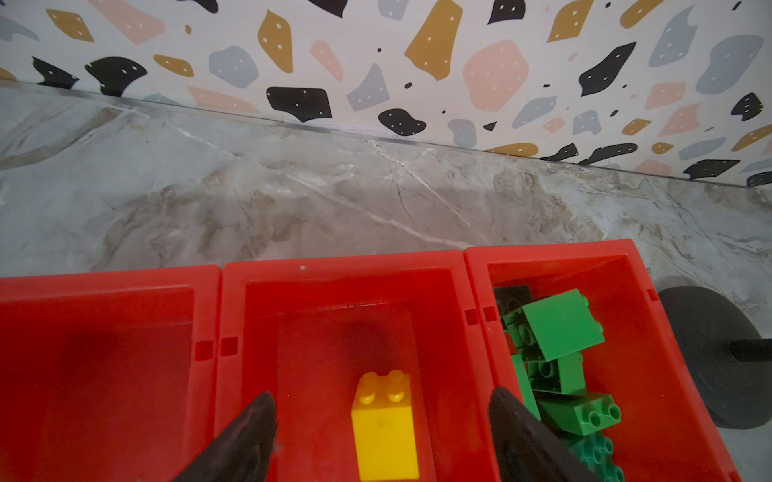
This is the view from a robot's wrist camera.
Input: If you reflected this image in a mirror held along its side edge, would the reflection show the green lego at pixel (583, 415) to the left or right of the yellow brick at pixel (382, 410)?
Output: left
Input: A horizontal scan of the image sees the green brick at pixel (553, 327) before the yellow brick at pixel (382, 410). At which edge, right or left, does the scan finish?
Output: left
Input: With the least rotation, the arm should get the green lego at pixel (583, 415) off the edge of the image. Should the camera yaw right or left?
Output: left
